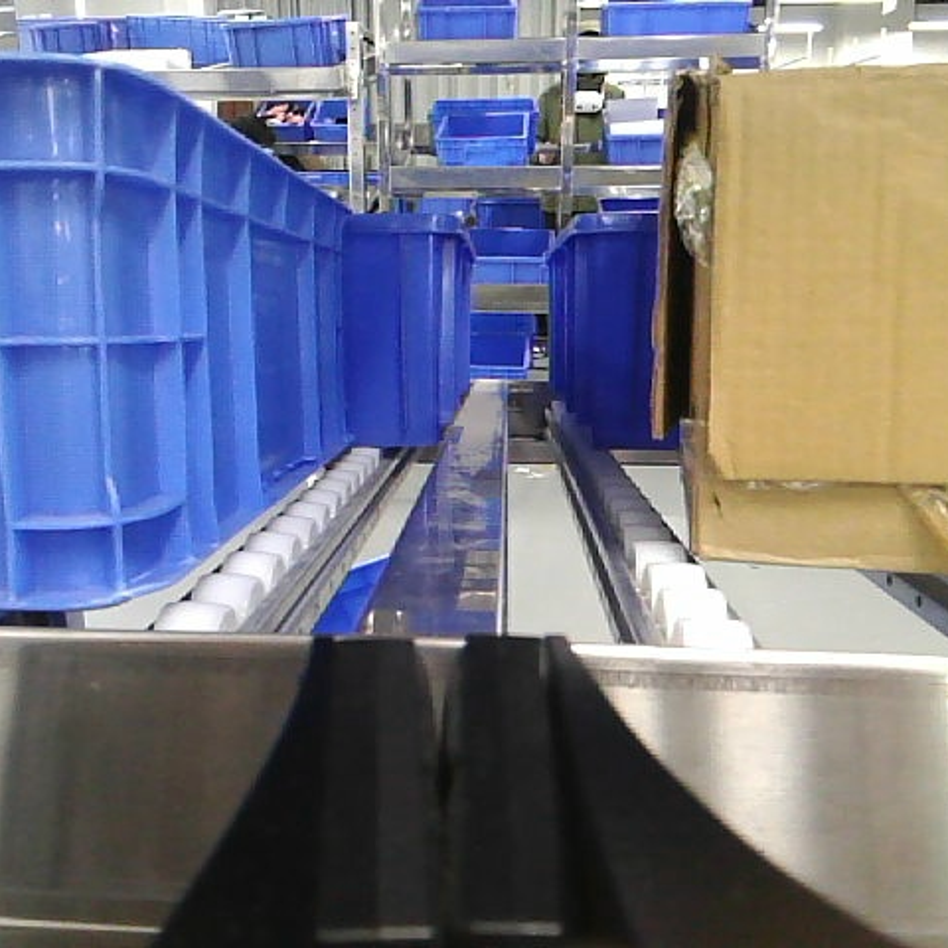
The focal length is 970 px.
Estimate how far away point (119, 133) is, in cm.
28.8
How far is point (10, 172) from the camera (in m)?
0.27
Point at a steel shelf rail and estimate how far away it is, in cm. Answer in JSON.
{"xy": [64, 763], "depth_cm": 21.9}
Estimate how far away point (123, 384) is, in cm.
30.3
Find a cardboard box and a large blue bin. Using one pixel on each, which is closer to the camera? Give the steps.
Cardboard box: pixel (885, 299), depth ~ 36.6 cm
Large blue bin: pixel (64, 315), depth ~ 28.5 cm
Depths: 28.5 < 36.6
Answer: large blue bin
